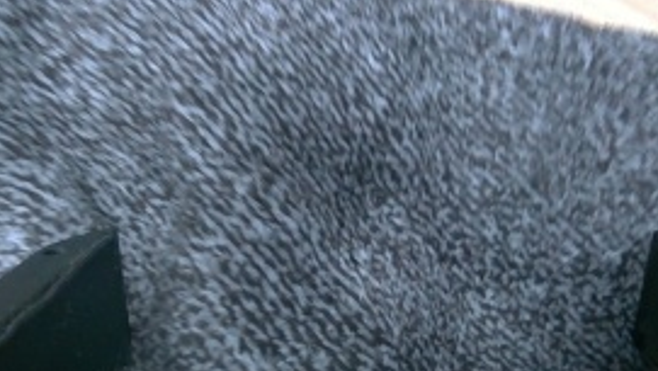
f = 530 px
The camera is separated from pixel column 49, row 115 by 107 millimetres.
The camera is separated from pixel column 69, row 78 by 112 millimetres.
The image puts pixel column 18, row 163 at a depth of 102 millimetres.
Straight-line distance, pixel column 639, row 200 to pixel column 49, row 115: 117 millimetres.
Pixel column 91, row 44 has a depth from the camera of 116 millimetres.
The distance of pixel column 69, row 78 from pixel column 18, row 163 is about 21 millimetres.
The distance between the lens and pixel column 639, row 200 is 99 millimetres.
